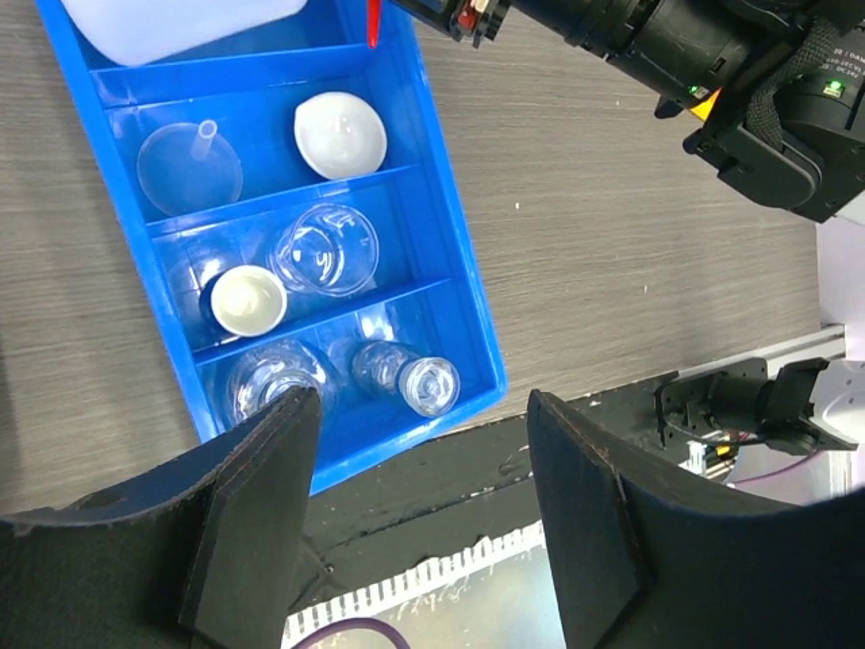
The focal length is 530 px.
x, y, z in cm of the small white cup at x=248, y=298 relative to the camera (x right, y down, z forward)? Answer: (-11.7, -1.9, 33.5)
